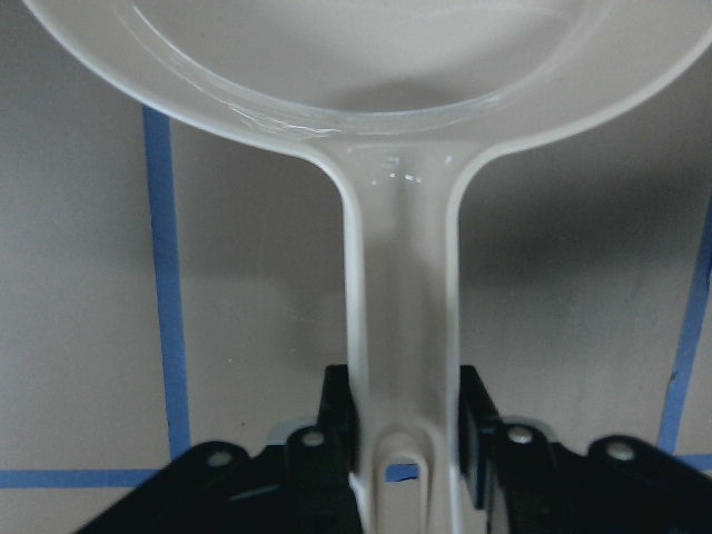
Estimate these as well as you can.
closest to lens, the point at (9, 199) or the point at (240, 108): point at (240, 108)
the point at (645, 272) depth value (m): 0.23
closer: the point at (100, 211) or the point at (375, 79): point at (375, 79)
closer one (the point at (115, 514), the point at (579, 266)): point at (115, 514)
